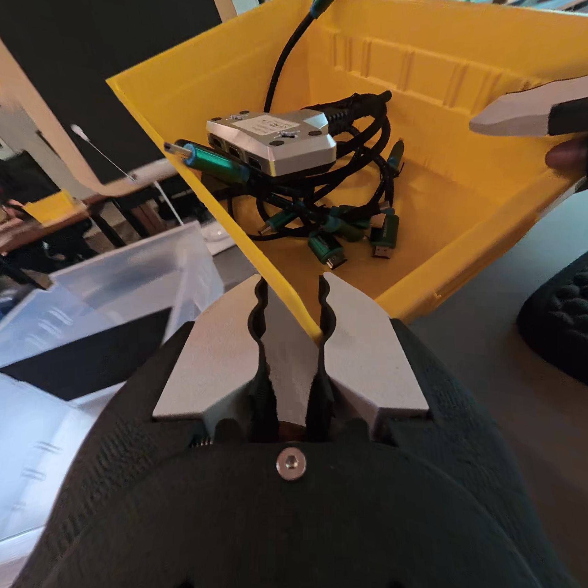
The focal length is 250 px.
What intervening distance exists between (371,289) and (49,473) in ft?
1.092

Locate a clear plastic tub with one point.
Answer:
(111, 286)

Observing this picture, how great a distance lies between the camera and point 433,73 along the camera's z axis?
0.188m

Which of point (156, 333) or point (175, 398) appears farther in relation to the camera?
point (156, 333)

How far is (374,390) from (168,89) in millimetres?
307

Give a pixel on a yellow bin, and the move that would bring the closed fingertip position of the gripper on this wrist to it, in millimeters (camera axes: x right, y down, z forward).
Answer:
[445,206], offset (128, -64, 63)

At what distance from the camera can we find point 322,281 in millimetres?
120

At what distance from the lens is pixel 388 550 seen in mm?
39

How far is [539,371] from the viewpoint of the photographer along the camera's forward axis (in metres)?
0.179

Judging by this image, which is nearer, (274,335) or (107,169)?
(274,335)

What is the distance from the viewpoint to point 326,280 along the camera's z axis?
0.117m

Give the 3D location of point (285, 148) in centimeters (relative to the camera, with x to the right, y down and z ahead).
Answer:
(-0.4, -7.3, 12.4)

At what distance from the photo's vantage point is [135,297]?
0.430 meters

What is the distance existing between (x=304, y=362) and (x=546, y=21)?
0.272 metres

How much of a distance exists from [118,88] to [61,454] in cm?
34.3

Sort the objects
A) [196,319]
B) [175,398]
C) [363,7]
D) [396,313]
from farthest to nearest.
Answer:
[363,7]
[396,313]
[196,319]
[175,398]

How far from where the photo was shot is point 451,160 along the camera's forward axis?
21.0 cm

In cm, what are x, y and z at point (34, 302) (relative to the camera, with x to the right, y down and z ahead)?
(-30.7, 1.0, 29.2)

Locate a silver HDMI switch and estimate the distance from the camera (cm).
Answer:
(270, 140), 13.2 cm

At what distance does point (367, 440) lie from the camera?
0.056 meters
